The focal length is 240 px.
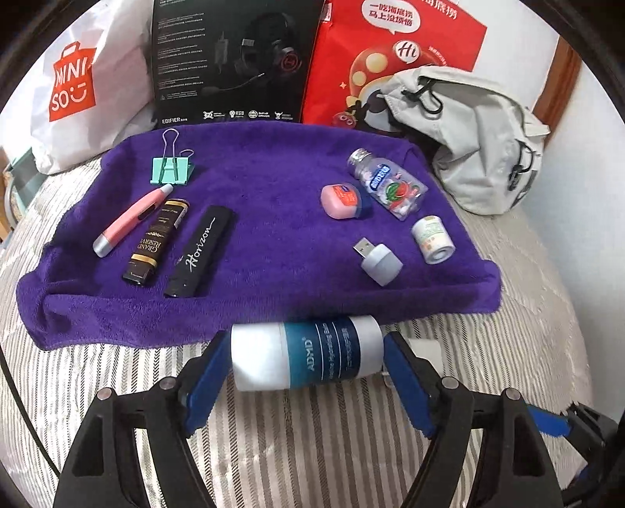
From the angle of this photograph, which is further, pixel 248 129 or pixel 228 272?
pixel 248 129

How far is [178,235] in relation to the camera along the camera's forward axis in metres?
0.161

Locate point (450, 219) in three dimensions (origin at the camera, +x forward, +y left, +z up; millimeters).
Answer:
(185, -128, 46)

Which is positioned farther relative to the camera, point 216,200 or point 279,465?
point 216,200

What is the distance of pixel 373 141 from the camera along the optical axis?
241 millimetres

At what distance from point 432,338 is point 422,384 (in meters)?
0.095

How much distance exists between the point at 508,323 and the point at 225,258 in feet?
0.863

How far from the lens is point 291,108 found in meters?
0.269

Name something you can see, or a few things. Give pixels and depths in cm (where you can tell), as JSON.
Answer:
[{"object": "red bag", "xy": [391, 59]}, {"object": "purple towel", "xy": [274, 297], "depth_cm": 11.4}, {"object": "blue-and-white bottle", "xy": [308, 357], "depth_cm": 10.4}, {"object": "black-gold tube", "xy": [157, 240], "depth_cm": 14.5}, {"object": "black box", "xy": [229, 59]}, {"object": "small white jar", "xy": [432, 238], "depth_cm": 17.2}]

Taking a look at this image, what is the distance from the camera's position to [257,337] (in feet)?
0.343

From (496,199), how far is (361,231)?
8.07 inches

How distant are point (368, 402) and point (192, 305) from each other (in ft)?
0.369

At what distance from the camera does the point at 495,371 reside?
0.145m

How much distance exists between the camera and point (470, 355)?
151mm

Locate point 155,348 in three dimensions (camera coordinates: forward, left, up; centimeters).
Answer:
(12.0, 9.5, -4.7)

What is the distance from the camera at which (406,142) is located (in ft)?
0.780

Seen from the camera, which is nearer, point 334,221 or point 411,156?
point 334,221

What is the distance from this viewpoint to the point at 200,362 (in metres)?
0.083
